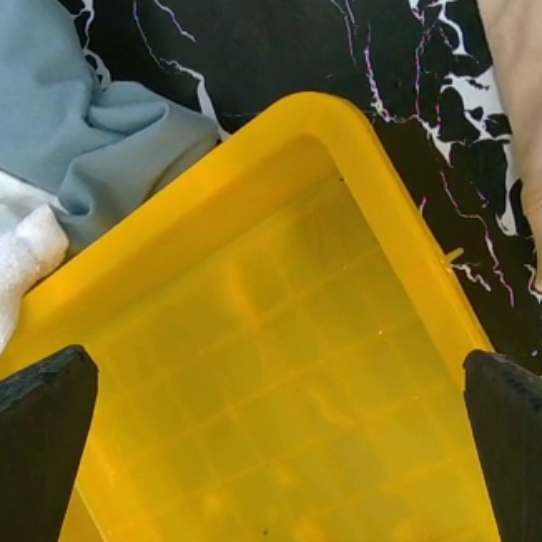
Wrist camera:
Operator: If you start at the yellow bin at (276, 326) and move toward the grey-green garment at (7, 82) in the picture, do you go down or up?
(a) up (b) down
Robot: a
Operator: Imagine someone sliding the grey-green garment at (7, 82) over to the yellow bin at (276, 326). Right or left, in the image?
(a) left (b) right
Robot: b
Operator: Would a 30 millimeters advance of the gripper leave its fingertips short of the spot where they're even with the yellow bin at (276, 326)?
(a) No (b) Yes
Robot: b
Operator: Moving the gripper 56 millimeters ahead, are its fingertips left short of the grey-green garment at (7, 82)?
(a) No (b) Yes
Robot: b
